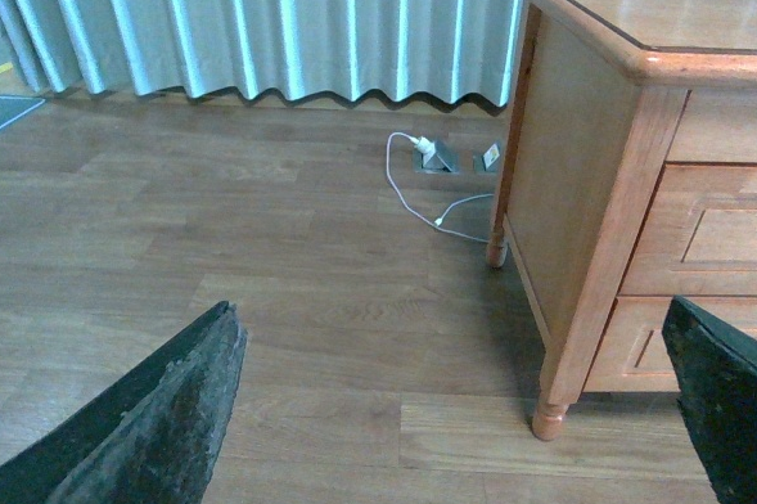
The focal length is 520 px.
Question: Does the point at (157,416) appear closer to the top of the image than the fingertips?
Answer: No.

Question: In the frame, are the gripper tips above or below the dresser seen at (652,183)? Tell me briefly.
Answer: In the frame, the gripper tips are below the dresser seen at (652,183).

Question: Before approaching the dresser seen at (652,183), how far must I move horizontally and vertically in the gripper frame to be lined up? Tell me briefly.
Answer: Move the gripper 20.8 centimetres right and 12.0 centimetres down.

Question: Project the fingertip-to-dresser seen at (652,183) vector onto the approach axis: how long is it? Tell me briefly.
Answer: The dresser seen at (652,183) is 31.3 centimetres ahead.

